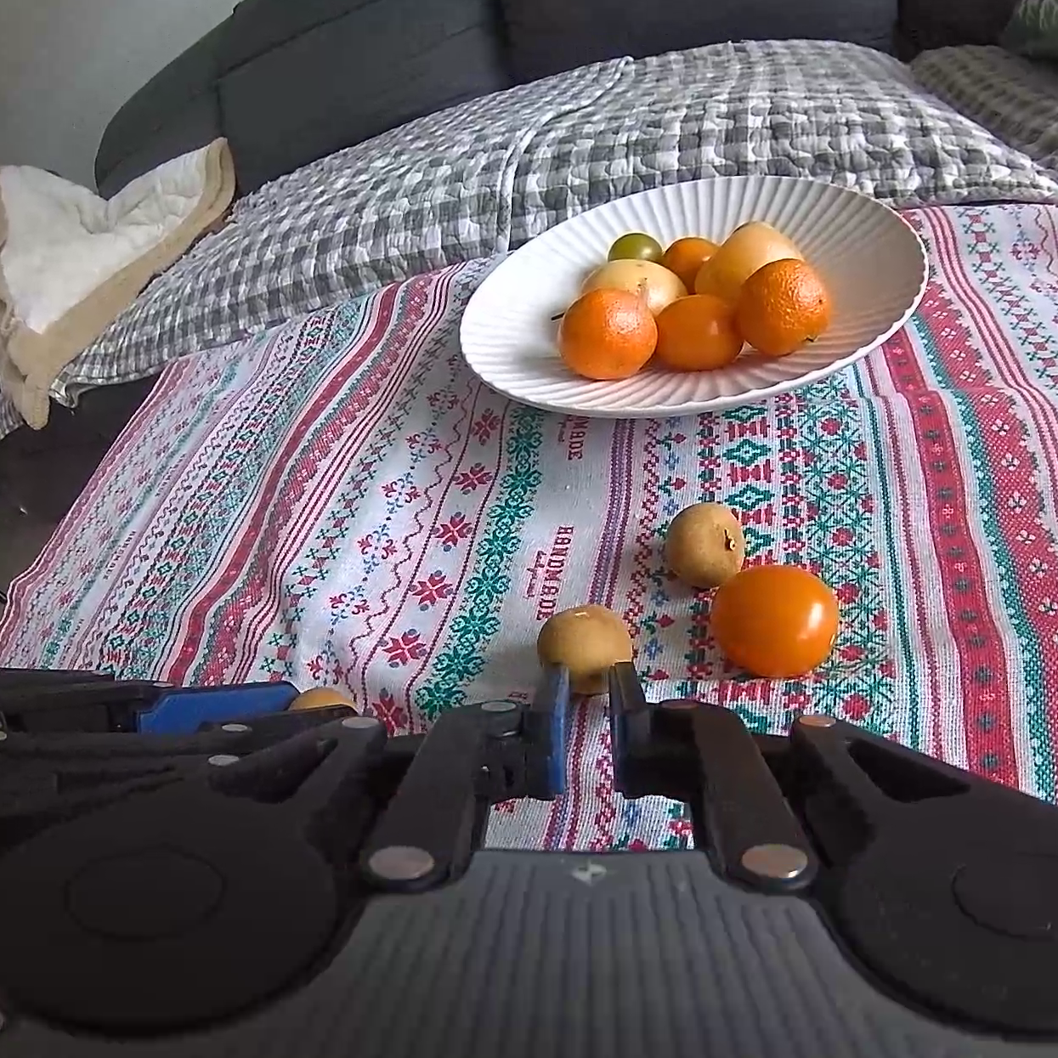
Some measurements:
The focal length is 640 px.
<question>If a depth map placed the green fruit seen at (636, 246) at the distance where the brown round fruit seen at (707, 549) really is, would the mapped distance for the green fruit seen at (636, 246) be too low or too high?</question>
<answer>too low</answer>
<question>A crop window starts centred on the image; to bring it closer to the plate seen at (868, 254), should it slide right or left?</question>
<answer>right</answer>
<question>To shove the brown round fruit seen at (707, 549) toward the middle of the image, which side of it do you press on, left or right?</question>
<answer>right</answer>
